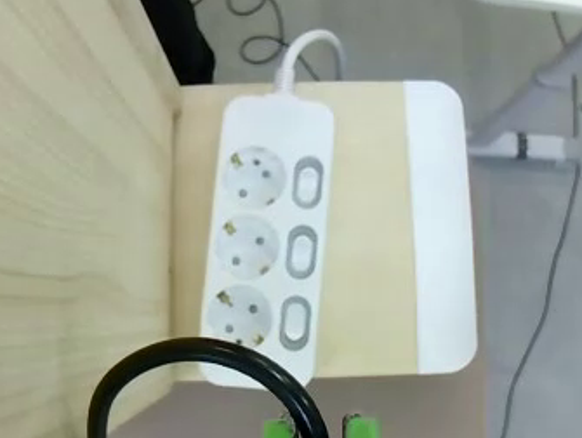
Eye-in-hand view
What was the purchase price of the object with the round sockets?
The photo does not show any price, so this cannot be determined.
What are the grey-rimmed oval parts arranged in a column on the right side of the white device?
Switches
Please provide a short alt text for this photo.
A white three-socket power strip rests on a light wooden surface with a white edge, with a black cable in the foreground.
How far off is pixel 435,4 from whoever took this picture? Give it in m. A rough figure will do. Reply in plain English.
Pixel 435,4 is at a depth of 1.50 m.
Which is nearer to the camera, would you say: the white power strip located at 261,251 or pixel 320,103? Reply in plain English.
From the camera's viewpoint, the closer of the white power strip located at 261,251 and pixel 320,103 is the white power strip located at 261,251.
